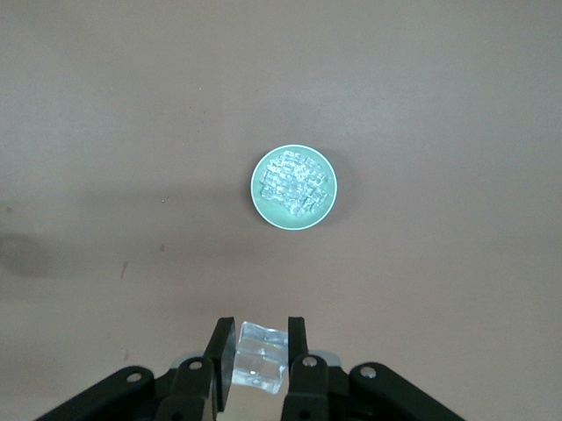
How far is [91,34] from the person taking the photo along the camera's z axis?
54.4 cm

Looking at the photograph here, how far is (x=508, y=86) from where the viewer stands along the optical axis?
543mm

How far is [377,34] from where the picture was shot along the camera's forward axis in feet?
1.75

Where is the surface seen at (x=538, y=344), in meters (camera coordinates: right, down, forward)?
(0.479, 0.249, 0.631)

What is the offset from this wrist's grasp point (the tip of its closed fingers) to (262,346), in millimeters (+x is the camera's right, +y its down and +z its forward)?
(1, 7, 3)

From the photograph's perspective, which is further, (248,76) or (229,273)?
(229,273)

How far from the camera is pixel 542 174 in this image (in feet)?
1.86

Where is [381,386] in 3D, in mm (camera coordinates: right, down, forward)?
(30, 52, 101)

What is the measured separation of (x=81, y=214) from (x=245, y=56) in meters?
0.40

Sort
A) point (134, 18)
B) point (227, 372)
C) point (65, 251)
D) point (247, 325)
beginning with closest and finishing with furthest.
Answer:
point (227, 372) < point (247, 325) < point (134, 18) < point (65, 251)

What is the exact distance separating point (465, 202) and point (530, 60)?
0.24m

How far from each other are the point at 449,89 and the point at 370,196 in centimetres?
21.3

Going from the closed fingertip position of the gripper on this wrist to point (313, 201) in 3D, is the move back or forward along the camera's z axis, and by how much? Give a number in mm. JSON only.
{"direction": "forward", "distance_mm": 395}

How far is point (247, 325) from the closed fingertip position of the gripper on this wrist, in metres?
0.01

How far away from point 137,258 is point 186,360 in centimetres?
55.0

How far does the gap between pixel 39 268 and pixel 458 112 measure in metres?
0.79

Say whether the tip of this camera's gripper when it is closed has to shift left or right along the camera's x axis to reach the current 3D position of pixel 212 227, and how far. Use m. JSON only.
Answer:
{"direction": "left", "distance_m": 0.113}

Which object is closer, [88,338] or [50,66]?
[50,66]

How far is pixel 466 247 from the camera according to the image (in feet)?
1.96

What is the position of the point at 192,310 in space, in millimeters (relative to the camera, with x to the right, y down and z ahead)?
(-169, 186, 634)

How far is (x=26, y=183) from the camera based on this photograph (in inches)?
23.41

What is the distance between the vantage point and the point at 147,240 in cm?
61.0

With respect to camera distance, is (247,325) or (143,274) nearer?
(247,325)

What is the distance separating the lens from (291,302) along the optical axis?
626mm

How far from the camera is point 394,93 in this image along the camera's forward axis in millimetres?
550

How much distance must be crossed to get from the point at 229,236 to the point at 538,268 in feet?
1.82

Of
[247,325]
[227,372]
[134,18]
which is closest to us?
[227,372]
